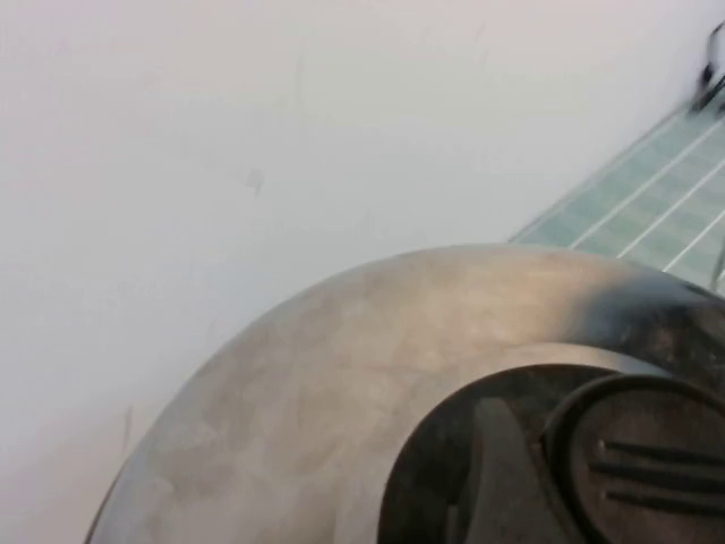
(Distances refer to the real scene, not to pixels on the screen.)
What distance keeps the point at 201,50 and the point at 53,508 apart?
0.27 metres

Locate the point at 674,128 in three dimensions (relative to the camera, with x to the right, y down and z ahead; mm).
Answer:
(386, -187, 840)

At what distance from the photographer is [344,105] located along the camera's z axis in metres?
0.41

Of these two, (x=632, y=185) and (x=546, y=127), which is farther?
(x=632, y=185)

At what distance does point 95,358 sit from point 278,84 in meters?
0.18

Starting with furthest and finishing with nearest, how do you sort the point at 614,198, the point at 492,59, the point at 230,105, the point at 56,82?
1. the point at 614,198
2. the point at 492,59
3. the point at 230,105
4. the point at 56,82

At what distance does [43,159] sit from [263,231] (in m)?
0.14

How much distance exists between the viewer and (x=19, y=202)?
0.31 m

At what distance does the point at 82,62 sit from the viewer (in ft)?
0.99

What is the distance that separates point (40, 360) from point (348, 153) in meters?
0.21

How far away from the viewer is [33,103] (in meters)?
0.29

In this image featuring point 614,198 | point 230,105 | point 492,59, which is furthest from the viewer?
point 614,198

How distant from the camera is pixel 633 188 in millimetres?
745

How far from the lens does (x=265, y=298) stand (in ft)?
1.46

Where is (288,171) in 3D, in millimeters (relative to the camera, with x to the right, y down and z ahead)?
(-41, -66, 406)

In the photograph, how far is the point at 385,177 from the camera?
1.536ft

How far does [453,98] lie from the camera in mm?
480

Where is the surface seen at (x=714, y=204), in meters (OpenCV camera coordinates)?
(0.369, -0.080, 0.715)

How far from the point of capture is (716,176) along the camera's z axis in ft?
2.48

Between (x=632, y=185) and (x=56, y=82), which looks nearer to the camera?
(x=56, y=82)

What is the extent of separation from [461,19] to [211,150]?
0.660ft

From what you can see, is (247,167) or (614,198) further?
(614,198)

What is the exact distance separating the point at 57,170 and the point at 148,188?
0.05m
